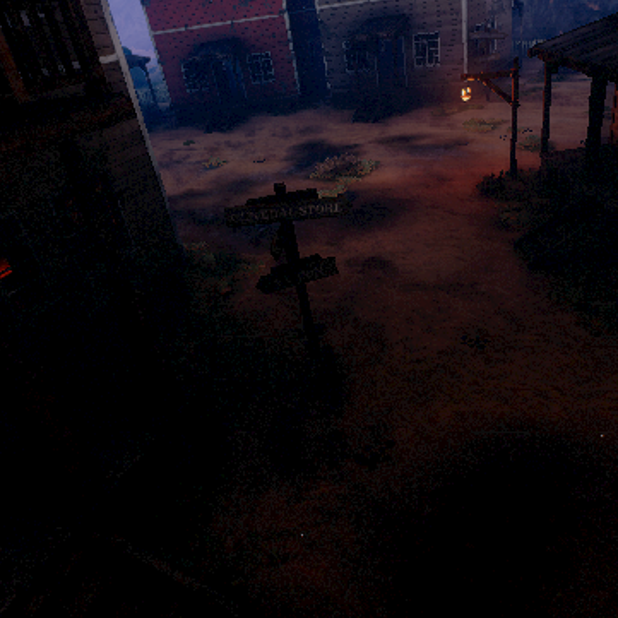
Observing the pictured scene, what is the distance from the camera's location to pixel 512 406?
7.77 metres

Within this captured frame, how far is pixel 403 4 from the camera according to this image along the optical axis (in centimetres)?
2682

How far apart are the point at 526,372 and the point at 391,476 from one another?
2977 mm

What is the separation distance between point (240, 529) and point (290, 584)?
42.0 inches

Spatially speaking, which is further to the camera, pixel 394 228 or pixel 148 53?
pixel 148 53

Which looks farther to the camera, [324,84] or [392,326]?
[324,84]

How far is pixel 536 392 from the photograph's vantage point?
795cm

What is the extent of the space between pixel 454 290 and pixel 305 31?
1093 inches

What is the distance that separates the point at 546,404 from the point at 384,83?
88.7 ft

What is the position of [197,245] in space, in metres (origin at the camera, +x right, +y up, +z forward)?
(-3.02, 1.75, 15.69)

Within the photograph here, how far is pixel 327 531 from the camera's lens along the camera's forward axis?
6.51 m

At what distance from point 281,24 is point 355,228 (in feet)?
66.9

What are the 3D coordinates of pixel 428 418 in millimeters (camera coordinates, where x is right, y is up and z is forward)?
(1793, -1620, 7908)

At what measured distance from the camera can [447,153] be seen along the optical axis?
2026cm

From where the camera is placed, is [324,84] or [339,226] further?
[324,84]

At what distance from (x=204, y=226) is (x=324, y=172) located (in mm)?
5247

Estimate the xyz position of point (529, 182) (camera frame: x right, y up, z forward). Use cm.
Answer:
(649, 370, 1560)

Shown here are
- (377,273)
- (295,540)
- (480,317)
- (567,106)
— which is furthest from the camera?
(567,106)

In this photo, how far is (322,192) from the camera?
59.8 feet

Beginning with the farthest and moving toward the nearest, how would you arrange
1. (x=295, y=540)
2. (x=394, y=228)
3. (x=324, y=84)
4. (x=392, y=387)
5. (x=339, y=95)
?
(x=324, y=84), (x=339, y=95), (x=394, y=228), (x=392, y=387), (x=295, y=540)

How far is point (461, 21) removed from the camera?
2570cm

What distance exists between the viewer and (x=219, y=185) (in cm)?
2104

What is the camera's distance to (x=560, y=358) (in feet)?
28.0
